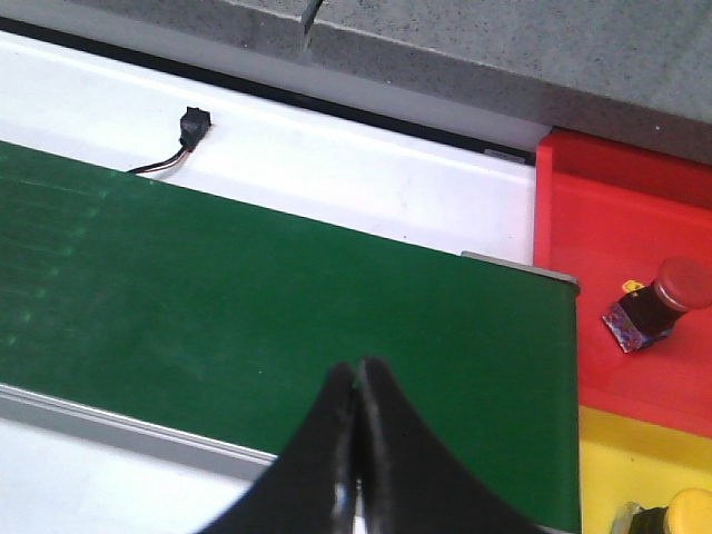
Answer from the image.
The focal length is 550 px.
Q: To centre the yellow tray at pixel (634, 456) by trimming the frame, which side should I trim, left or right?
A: Left
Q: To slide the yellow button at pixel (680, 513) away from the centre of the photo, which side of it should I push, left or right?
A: Left
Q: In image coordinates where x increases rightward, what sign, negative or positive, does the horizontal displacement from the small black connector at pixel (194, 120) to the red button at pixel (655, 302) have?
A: Positive
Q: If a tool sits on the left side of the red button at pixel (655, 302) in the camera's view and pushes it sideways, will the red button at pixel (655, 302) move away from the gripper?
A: Yes
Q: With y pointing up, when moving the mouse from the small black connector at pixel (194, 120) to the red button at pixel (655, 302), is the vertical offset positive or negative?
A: Negative
